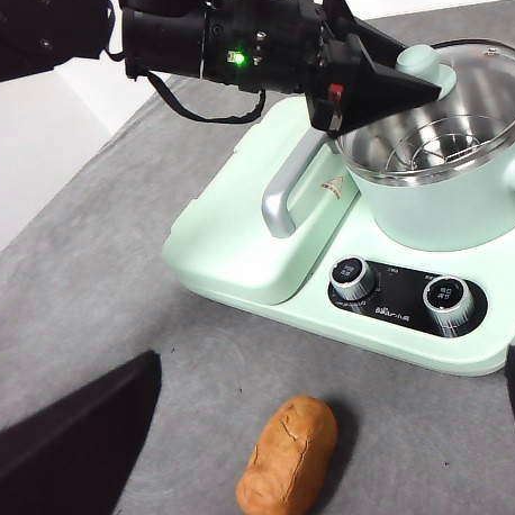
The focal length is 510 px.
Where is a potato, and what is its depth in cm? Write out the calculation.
Pixel: (288, 455)
Edges: (256, 444), (325, 476)
Span in the image = √((325 − 256)² + (476 − 444)²) = 76 px
Actual span ≈ 5.6 cm
Depth = focal length × actual span / span in the image = 510 × 5.6 / 76 = 37.6 cm
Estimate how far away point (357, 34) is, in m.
0.355
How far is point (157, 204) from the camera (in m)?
0.741
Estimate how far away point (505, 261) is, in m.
0.380
